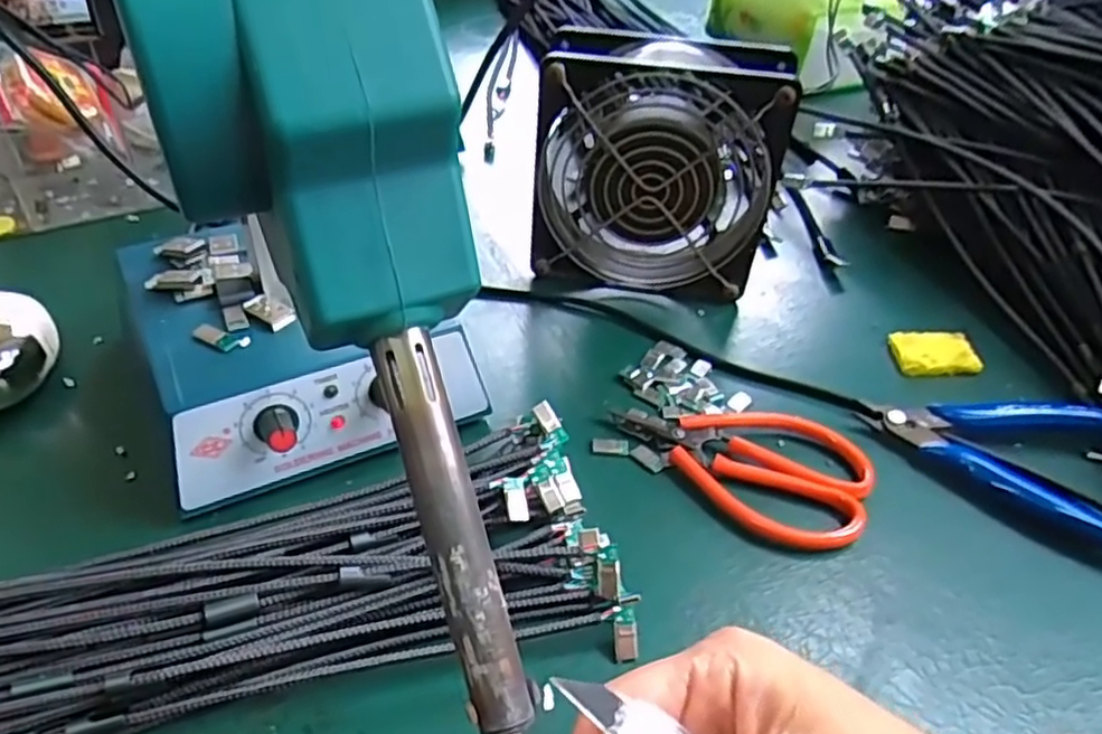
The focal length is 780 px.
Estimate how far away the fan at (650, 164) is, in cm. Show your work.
Edges: (667, 36), (667, 294)
Actual size ≈ 13.3 cm
Size in the image = 294 - 36 = 258 px
Depth = focal length * actual size / size in the image = 780 * 13.3 / 258 = 40.2 cm
